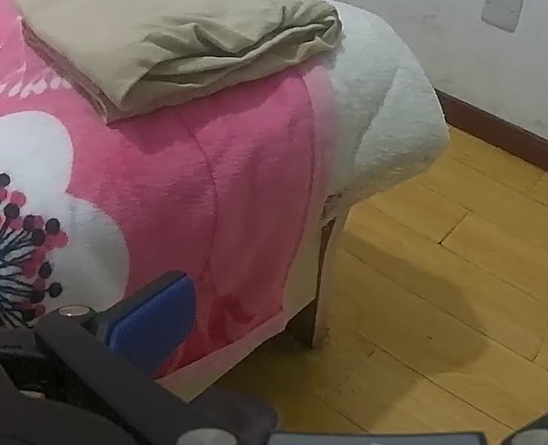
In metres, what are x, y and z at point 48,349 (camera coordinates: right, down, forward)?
(-0.036, 0.021, 0.084)

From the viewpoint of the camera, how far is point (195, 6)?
41.2 cm

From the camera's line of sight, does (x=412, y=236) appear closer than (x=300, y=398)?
No

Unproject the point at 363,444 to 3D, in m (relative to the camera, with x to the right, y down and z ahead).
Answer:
(0.009, 0.025, 0.059)

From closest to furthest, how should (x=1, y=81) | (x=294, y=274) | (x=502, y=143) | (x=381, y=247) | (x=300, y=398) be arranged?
(x=1, y=81), (x=294, y=274), (x=300, y=398), (x=381, y=247), (x=502, y=143)

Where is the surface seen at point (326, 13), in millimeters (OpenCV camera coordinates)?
(41, -172, 443)

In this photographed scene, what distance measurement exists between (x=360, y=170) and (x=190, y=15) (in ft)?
0.66

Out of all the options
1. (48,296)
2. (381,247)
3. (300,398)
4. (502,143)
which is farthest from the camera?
(502,143)

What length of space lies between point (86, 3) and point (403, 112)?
293 mm

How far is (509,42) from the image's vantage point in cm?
105.9

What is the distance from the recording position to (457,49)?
1155 millimetres

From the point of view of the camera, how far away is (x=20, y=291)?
0.32 metres

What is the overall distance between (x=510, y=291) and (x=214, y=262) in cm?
63.1

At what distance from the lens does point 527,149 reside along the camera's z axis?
3.712 ft

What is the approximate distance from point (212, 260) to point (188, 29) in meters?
0.17

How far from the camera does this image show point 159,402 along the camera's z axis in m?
0.07

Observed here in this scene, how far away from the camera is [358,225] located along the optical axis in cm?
98.9

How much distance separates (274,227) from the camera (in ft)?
1.48

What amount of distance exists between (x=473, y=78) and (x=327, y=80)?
842 millimetres

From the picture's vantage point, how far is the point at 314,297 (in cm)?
70.6

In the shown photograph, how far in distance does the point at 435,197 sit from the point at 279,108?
0.70m

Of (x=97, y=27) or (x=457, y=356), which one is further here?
(x=457, y=356)

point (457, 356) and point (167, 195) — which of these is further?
point (457, 356)
